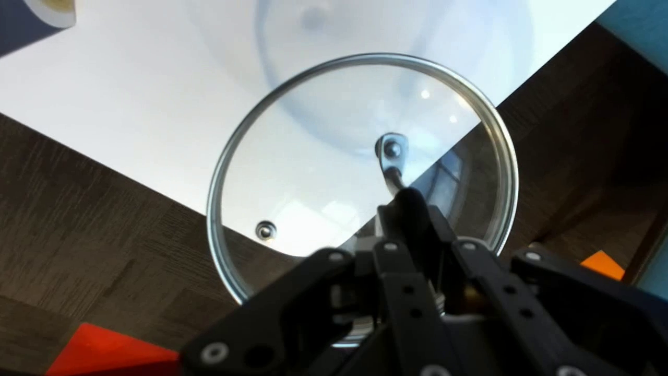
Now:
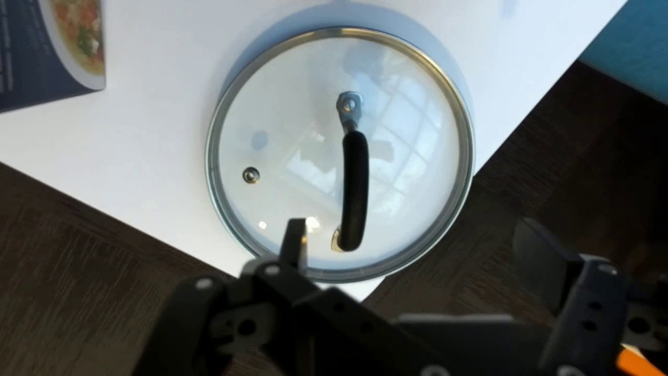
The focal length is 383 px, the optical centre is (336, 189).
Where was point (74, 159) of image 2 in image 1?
[45, 97]
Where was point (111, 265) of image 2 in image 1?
[84, 169]
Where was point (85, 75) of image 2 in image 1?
[52, 14]
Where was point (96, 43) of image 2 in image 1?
out of view
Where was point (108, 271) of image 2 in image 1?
[81, 175]
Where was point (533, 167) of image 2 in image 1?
[514, 106]
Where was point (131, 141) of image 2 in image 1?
[106, 83]
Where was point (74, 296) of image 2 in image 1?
[47, 197]
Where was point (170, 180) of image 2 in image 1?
[149, 126]
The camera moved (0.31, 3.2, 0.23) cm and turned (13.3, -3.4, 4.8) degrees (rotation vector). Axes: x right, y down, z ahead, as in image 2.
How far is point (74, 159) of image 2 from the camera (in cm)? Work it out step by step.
Same point in image 1: (45, 97)
Lens distortion: small
With the camera's turn undone = (45, 97) rotated by (-13.3, 3.4, -4.8) degrees = (82, 211)
Shift in y = 211 − 159 = 52 px
Pixels from centre = 211 − 189 = 22 px
Depth = (focal length × move down − pixels from centre × move ahead) ÷ shift = (383 × 3.2 − 22 × 0.23) ÷ 52 = (1225.6 − 5.06) ÷ 52 = 1220.54 ÷ 52 = 23.5 cm
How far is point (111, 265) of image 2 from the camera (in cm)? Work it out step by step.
Same point in image 1: (84, 169)
Lens distortion: small
With the camera's turn undone = (84, 169) rotated by (-13.3, 3.4, -4.8) degrees = (114, 278)
Shift in y = 278 − 265 = 13 px
Pixels from centre = 278 − 189 = 89 px
Depth = (focal length × move down − pixels from centre × move ahead) ÷ shift = (383 × 3.2 − 89 × 0.23) ÷ 13 = (1225.6 − 20.47) ÷ 13 = 1205.13 ÷ 13 = 92.7 cm
